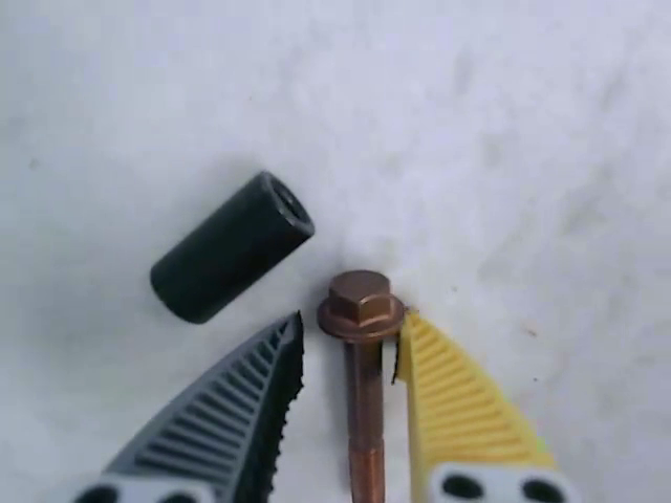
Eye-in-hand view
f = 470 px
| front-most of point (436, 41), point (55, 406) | point (436, 41) |
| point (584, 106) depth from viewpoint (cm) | 13 |
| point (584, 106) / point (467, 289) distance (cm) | 6 |
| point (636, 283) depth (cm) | 14 |
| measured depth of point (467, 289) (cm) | 14 |
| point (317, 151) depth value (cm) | 13 |
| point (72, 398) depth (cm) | 15 |
